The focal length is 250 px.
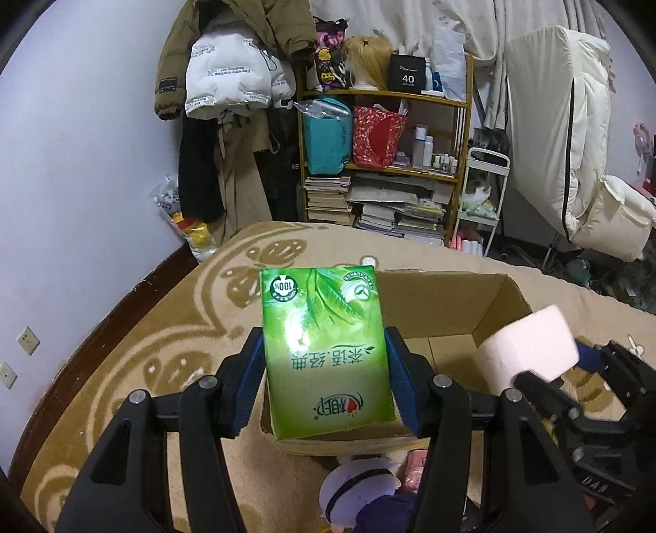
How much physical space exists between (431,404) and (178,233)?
1.320 metres

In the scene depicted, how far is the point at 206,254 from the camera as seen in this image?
1.115m

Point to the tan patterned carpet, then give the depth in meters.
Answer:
[164,340], 0.304 meters

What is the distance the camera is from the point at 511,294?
0.219 meters

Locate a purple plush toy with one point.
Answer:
(361, 492)

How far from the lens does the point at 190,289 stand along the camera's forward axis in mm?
397

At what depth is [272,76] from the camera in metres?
0.652

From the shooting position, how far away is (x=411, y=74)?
71.0 centimetres

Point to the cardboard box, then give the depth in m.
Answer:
(447,312), 0.263 m

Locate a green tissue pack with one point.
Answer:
(326, 353)

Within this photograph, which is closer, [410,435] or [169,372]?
[410,435]

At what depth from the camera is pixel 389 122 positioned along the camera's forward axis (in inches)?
33.05

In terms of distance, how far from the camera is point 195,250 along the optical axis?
110.4 centimetres

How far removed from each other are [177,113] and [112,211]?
476mm

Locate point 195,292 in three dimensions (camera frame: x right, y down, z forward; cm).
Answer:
(-22.0, 4.2, 39.0)

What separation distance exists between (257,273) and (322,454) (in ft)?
1.023

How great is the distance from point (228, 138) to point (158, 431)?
103.0 cm

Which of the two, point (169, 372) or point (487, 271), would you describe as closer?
point (169, 372)

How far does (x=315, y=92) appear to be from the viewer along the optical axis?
830 millimetres

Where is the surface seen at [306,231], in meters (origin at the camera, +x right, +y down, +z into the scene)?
(-0.038, -0.077, 0.531)

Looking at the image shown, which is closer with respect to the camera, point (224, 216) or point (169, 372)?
point (169, 372)
